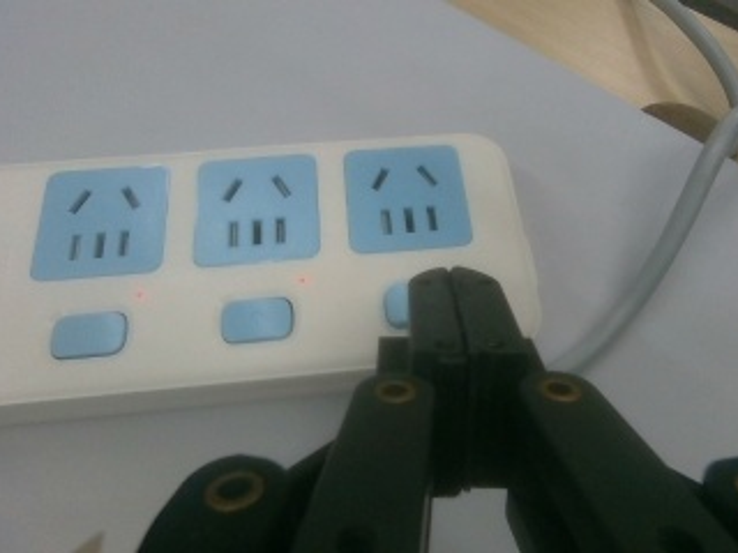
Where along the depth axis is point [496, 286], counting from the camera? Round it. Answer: around 10 centimetres
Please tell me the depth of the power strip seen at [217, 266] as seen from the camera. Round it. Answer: around 14 centimetres
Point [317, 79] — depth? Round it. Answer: around 20 centimetres
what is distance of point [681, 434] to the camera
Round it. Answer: around 15 centimetres
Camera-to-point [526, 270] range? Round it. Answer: around 14 centimetres
